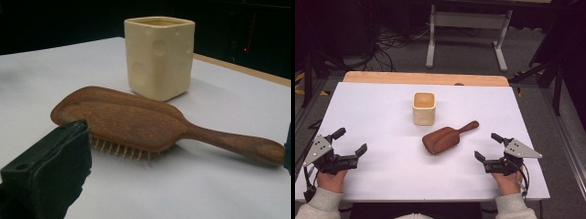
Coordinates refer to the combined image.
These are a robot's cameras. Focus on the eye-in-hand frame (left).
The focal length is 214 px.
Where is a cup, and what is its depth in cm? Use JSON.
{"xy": [159, 57], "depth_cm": 27.8}
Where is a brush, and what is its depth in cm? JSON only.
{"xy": [138, 124], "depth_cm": 20.0}
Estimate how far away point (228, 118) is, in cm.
28.9
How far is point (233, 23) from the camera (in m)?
1.63
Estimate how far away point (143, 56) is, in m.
0.29
